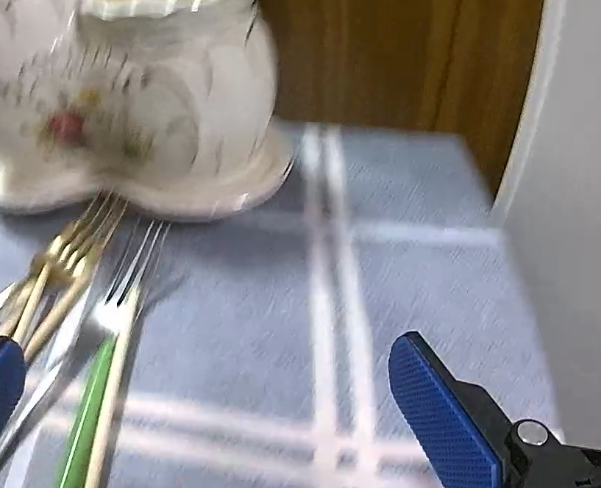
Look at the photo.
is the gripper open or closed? the gripper is open, with its two blue pads spread apart.
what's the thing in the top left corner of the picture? it's a cream ceramic piece with a floral decoration and a scalloped base.
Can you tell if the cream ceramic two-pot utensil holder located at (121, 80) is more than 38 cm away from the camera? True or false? False
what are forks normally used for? they're normally used for picking up and eating food.
